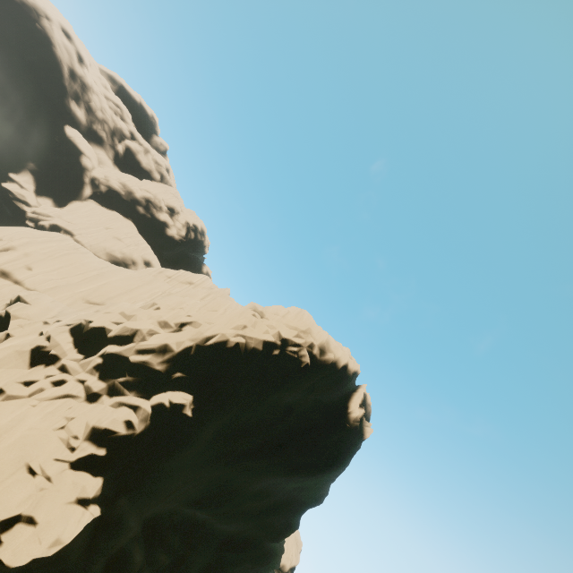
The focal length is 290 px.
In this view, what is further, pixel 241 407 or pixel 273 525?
pixel 273 525

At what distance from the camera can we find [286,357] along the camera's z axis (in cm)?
1956

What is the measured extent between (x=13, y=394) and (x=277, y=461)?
15257mm

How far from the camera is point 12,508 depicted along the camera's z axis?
35.6ft

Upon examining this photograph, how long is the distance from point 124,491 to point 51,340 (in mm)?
9938

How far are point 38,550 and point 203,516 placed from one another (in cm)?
1393

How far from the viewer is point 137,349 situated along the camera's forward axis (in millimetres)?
17078

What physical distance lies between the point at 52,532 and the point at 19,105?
100127mm

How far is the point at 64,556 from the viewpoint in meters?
11.7

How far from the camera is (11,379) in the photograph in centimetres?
1549

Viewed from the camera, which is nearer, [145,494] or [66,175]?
[145,494]

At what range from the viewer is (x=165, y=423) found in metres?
15.2

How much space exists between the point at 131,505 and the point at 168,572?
6.96 m

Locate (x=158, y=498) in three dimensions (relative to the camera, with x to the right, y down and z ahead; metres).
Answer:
(-7.49, 12.34, 16.70)

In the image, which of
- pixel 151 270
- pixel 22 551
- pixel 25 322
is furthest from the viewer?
pixel 151 270

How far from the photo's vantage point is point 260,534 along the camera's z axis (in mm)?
22703

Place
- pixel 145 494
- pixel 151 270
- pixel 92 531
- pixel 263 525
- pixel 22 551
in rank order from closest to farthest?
pixel 22 551
pixel 92 531
pixel 145 494
pixel 263 525
pixel 151 270

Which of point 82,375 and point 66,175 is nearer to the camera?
point 82,375

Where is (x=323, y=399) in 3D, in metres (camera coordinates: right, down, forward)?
(2.95, 8.99, 22.75)

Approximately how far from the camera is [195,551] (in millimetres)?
19828

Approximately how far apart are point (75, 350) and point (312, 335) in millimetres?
15401

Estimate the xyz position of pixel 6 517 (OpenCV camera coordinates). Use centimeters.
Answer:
(-1036, 857, 1061)

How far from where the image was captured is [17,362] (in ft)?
54.1
